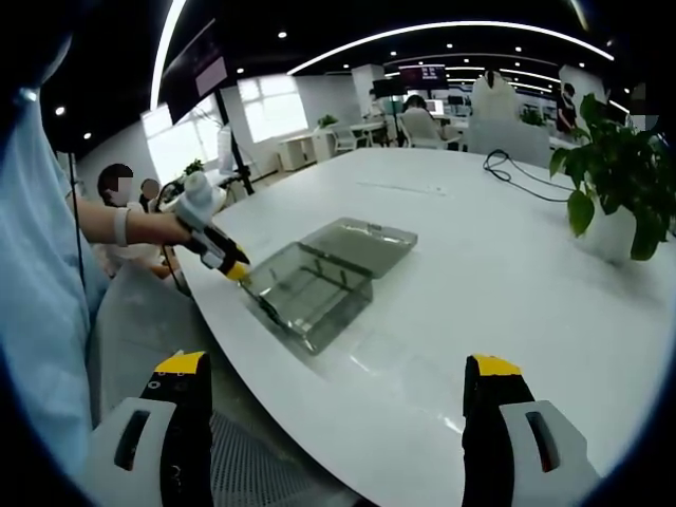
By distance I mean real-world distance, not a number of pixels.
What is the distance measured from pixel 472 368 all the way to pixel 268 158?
5314mm

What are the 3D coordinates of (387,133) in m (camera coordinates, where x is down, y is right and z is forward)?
(-2.274, 0.875, 3.550)

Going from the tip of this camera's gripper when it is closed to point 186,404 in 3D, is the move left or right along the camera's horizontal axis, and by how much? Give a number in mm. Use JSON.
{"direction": "left", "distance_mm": 60}

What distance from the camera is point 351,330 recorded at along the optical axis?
25.7cm

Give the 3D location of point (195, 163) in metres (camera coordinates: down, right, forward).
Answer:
(-1.411, -2.110, 2.595)

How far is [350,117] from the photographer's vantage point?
542.8 cm

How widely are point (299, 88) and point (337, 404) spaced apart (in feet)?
19.956

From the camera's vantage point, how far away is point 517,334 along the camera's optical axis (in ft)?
0.612

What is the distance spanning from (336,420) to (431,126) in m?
2.150

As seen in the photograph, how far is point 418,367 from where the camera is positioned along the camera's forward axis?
0.651ft

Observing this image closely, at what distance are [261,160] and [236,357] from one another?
5089 millimetres

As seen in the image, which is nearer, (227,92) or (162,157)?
(162,157)

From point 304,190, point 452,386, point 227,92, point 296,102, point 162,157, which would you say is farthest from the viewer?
point 296,102

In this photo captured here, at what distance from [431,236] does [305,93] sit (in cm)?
586.9

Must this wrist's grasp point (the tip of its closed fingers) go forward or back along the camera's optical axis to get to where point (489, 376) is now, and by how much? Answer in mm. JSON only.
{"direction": "back", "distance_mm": 53}

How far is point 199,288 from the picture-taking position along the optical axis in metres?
0.393

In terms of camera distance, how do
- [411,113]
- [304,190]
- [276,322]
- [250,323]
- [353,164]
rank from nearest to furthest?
[276,322] → [250,323] → [304,190] → [353,164] → [411,113]

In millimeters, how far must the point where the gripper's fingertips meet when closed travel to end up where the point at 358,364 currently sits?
106

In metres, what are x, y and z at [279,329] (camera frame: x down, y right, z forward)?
(0.093, -0.079, 0.279)

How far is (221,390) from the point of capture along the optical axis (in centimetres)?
21.4

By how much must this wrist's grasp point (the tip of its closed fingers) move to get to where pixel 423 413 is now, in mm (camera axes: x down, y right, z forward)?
(79, 72, 32)

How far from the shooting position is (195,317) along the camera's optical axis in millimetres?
331

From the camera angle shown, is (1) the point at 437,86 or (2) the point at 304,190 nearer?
(2) the point at 304,190

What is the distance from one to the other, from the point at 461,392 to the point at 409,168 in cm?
75.7

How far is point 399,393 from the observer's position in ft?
0.593

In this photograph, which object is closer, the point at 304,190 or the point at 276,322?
the point at 276,322

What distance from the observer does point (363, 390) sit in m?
0.192
